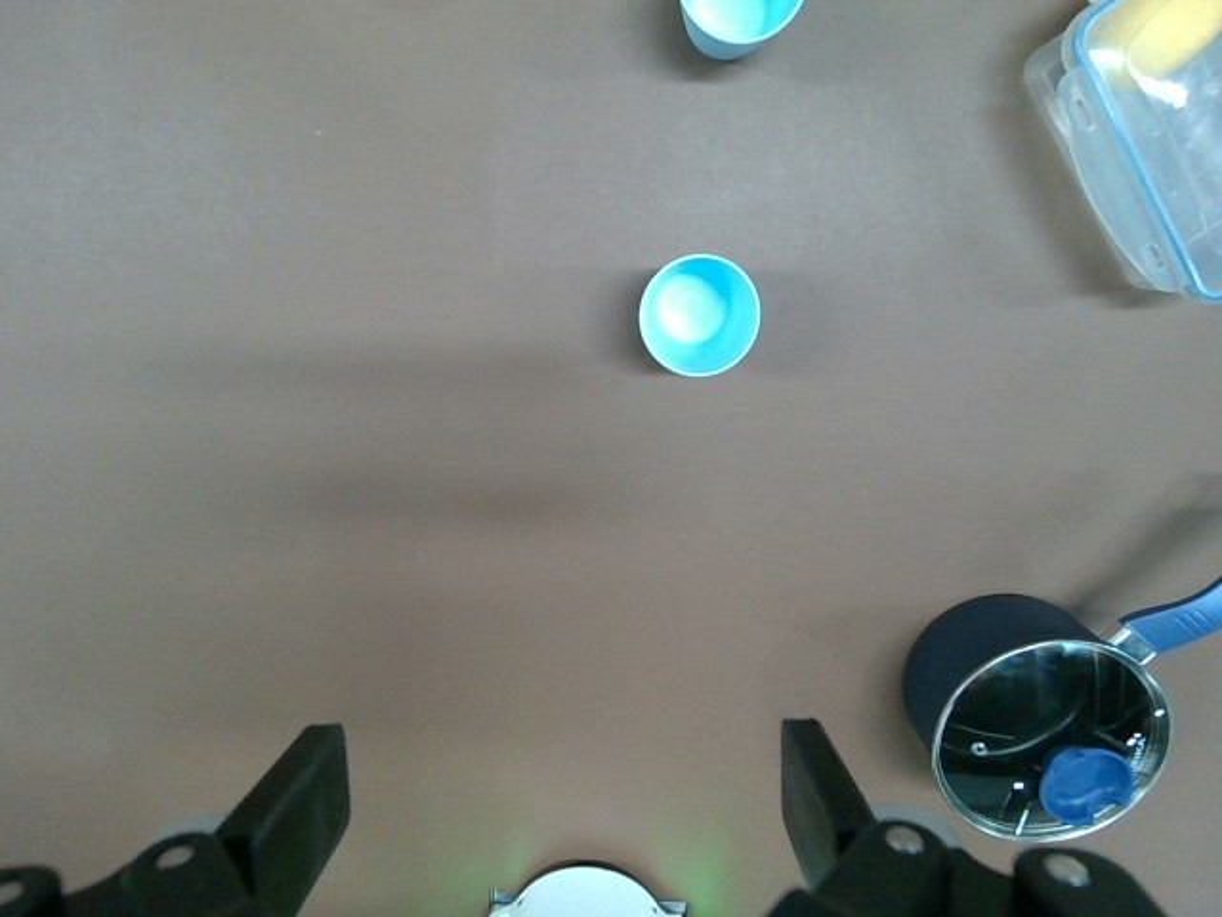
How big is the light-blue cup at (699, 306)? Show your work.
Actual size ≈ 8.3 cm
Edge pixels: (699, 255), (699, 375)
Size in the image = 375 - 255 = 120 px
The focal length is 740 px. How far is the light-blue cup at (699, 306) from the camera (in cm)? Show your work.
Depth = focal length × actual size / size in the image = 740 × 8.3 / 120 = 51.2 cm
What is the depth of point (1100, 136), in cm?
46.3
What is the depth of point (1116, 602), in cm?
59.7
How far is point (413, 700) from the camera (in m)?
0.646
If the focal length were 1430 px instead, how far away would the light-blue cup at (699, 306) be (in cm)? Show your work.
Depth = focal length × actual size / size in the image = 1430 × 8.3 / 120 = 98.9 cm
